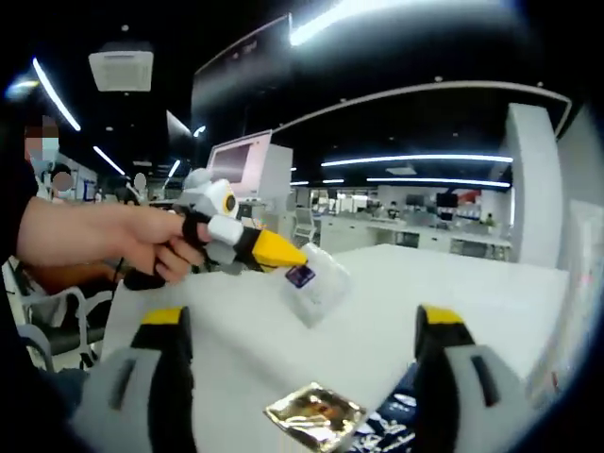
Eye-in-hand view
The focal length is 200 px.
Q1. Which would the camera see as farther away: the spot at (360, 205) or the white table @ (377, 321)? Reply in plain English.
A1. Of the two, the spot at (360, 205) and the white table @ (377, 321), the farther is the spot at (360, 205).

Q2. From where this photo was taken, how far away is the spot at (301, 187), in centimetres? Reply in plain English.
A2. The distance between the lens and the spot at (301, 187) is 553.6 cm.

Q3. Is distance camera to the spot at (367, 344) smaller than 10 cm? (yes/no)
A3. No

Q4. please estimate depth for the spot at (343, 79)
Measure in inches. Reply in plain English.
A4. In camera coordinates, the spot at (343, 79) has a depth of 85.4 in.

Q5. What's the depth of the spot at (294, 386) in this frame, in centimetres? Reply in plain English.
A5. Along the camera's viewing axis, the spot at (294, 386) is 14.5 cm out.

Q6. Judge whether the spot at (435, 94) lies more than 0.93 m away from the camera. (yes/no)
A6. Yes

